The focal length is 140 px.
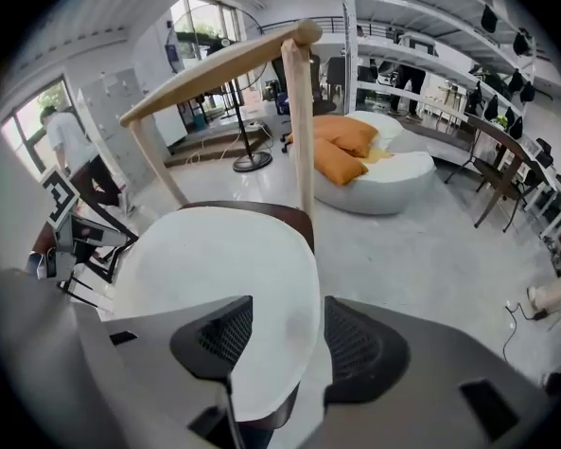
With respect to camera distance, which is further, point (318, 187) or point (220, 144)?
point (220, 144)

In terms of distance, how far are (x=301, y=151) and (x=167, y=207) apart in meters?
1.531

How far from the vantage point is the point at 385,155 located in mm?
695

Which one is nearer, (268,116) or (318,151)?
(318,151)

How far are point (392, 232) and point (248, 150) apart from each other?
140.4 centimetres

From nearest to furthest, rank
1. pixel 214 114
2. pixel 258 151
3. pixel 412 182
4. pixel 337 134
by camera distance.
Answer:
pixel 412 182
pixel 337 134
pixel 258 151
pixel 214 114

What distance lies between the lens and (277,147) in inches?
63.51

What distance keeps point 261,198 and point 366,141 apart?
0.793 metres

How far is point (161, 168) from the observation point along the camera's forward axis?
0.285 meters

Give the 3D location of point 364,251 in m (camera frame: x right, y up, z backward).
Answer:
(0.396, -0.129, -0.608)

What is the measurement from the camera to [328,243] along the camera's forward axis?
674 millimetres

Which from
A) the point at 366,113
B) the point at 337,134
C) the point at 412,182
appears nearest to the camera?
the point at 412,182

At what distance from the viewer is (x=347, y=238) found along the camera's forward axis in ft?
2.201

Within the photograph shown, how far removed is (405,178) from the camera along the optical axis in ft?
1.707

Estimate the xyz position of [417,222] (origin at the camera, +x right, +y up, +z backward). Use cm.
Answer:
(81.5, 1.1, -64.4)

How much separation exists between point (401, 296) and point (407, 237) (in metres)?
0.327

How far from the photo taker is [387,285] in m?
0.490

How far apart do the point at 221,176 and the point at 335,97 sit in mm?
1510

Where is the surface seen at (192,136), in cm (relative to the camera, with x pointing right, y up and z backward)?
(-167.9, 163.2, -223.2)

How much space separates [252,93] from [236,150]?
491.4 cm

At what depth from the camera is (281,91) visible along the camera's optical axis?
47.04 inches

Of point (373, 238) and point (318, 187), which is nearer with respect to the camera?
point (373, 238)

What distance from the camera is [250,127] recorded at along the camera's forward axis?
1732 millimetres
